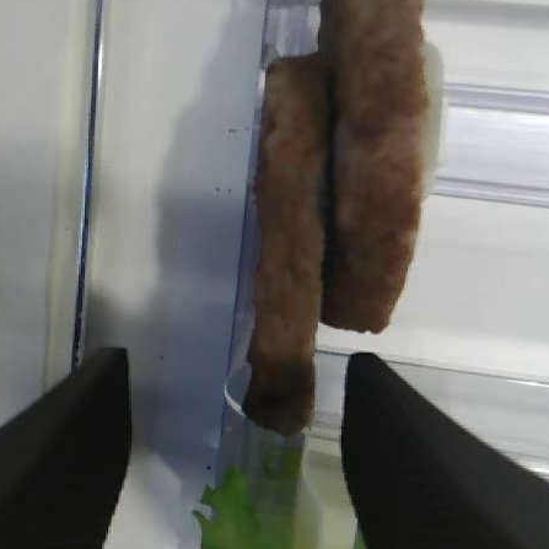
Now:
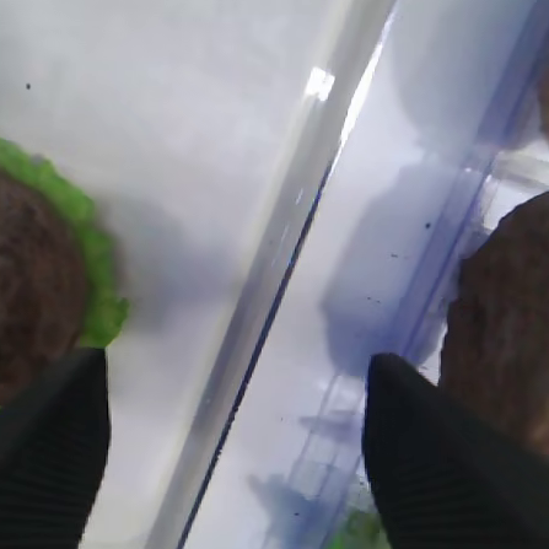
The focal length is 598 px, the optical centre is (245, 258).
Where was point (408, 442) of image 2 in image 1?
on the gripper
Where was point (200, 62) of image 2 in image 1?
out of view
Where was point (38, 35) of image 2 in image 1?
out of view
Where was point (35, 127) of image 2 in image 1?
out of view
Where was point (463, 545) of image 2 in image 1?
on the gripper
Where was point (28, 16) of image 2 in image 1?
out of view
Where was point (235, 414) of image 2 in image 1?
hidden
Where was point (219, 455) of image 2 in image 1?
hidden
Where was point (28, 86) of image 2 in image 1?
out of view
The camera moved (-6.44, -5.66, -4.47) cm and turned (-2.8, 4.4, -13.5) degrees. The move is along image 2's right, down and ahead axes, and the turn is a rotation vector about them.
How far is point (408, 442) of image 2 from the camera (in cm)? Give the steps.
Same point in image 1: it moves with the camera, so can't triangulate
Depth by eye ≈ 9.6 cm
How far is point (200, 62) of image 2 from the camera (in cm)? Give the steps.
Same point in image 1: out of view, so can't triangulate
Depth by eye ≈ 23.5 cm
